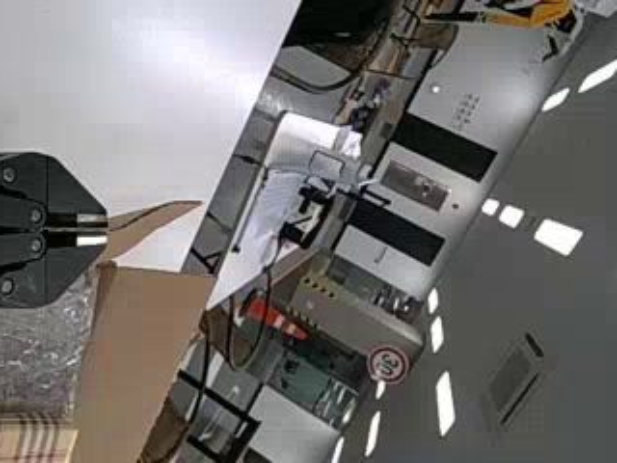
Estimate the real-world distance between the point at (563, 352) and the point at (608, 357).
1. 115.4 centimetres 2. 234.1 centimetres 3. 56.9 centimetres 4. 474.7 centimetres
3
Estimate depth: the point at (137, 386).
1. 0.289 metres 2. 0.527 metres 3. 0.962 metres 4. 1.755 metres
1
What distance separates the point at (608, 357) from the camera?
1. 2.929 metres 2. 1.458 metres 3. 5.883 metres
1
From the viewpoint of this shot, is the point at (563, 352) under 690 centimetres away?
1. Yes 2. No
1
